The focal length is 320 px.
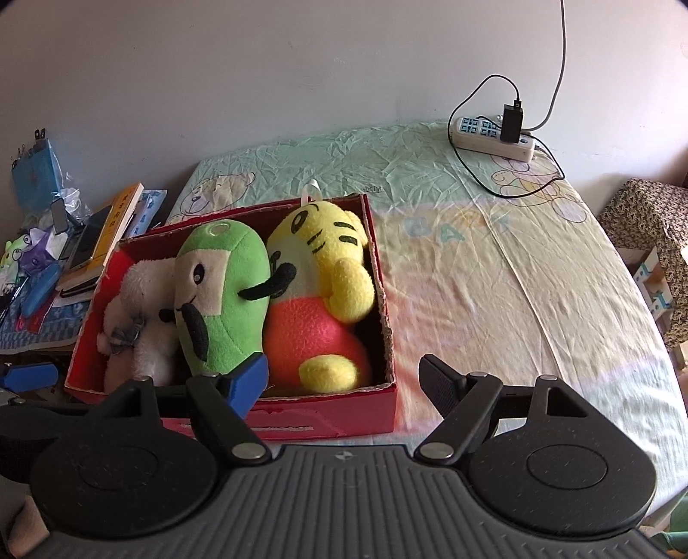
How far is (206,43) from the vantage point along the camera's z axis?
466 mm

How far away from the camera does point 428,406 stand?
0.29 m

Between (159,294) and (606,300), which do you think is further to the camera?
(606,300)

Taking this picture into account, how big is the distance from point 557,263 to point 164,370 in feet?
1.52

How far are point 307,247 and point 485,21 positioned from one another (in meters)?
0.63

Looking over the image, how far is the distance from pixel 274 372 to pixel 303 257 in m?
0.09

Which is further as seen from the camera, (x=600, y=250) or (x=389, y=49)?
(x=389, y=49)

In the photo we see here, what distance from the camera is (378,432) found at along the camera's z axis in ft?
0.89

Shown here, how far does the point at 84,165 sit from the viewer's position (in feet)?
2.02

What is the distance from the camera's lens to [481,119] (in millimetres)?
569

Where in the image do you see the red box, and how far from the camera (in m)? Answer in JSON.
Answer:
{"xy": [344, 419], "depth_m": 0.221}

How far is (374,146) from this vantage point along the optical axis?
0.60 m

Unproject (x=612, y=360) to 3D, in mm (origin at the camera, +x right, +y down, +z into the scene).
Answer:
(315, 96, 270)

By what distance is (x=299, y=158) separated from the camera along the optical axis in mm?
605

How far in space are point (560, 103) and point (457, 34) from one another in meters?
0.33

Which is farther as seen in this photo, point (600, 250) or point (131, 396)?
point (600, 250)

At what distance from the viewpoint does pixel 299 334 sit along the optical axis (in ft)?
0.72

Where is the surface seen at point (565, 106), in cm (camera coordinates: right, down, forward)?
(55.1, -43.2, 57.5)
